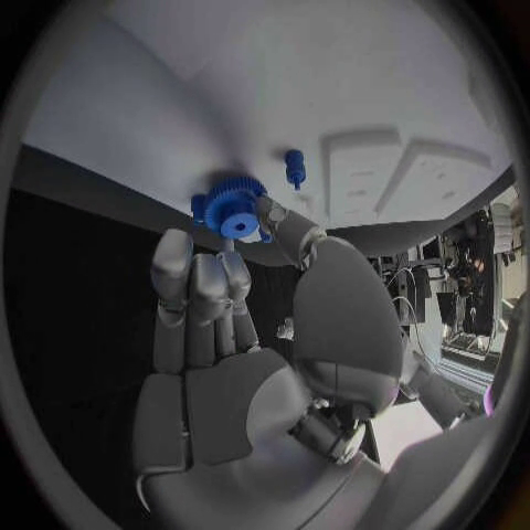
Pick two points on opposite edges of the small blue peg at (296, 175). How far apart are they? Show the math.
Actual size: about 2.4 cm
Edges: (293, 149), (298, 190)
Apparent size = sqrt((298 - 293)^2 + (190 - 149)^2) = 41 px
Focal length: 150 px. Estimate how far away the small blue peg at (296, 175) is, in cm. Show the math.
Depth = focal length * actual size / apparent size = 150 * 2.4 / 41 = 8.8 cm
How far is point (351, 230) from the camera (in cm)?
24.7
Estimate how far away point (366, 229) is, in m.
0.23
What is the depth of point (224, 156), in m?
0.09
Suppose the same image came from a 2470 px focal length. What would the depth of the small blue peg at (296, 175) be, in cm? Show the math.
Depth = focal length * actual size / apparent size = 2470 * 2.4 / 41 = 144.6 cm
